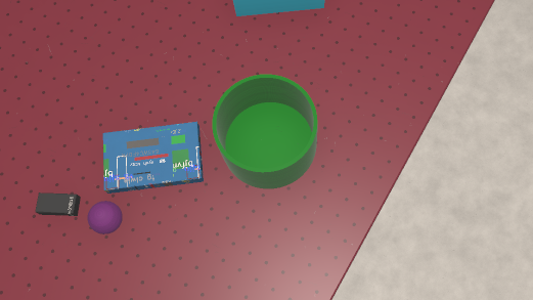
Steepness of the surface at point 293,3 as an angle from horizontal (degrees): 90
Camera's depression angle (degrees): 70
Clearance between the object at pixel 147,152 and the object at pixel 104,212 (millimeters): 16
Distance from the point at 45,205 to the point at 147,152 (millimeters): 147
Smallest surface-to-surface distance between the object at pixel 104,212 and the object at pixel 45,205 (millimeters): 24
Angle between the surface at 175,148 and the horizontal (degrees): 0
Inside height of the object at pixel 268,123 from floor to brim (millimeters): 77
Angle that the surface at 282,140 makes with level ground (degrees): 0
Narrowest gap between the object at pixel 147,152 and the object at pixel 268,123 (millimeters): 28
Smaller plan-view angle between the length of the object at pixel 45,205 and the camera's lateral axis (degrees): 4
